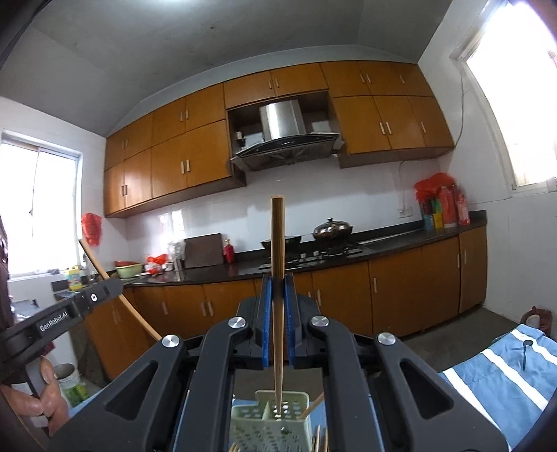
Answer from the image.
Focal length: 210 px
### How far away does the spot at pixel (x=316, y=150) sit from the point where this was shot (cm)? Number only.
171.2

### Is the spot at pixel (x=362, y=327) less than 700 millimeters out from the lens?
no

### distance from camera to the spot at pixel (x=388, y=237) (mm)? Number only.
1741

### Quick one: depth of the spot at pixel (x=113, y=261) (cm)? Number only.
189.0

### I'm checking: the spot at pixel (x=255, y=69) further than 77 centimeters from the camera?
yes

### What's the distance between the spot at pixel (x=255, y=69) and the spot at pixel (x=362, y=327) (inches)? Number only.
95.1

